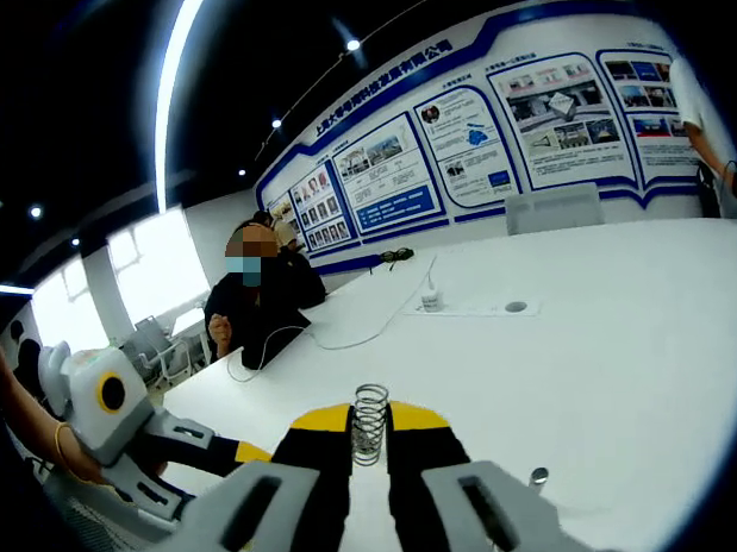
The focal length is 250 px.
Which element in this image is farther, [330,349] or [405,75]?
[405,75]

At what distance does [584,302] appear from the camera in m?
0.296

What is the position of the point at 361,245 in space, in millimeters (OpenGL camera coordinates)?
(-92, 392, -3218)

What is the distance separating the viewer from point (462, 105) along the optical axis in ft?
5.423

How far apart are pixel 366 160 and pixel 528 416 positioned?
280.8 centimetres

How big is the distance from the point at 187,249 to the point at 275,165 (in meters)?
2.203

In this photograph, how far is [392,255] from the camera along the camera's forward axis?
112.2cm

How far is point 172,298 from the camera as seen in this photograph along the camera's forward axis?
3.443 m

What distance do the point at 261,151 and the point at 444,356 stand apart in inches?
176.17

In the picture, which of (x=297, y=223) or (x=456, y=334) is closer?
(x=456, y=334)

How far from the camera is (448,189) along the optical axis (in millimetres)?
2126

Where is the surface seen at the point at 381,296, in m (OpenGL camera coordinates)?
(0.037, -0.059, -0.709)

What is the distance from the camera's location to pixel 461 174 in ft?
6.481

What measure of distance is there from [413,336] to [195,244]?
4.777m

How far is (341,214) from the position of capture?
10.551 feet

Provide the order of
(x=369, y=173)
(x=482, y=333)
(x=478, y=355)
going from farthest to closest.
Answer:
(x=369, y=173) > (x=482, y=333) > (x=478, y=355)

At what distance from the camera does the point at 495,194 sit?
184.3cm
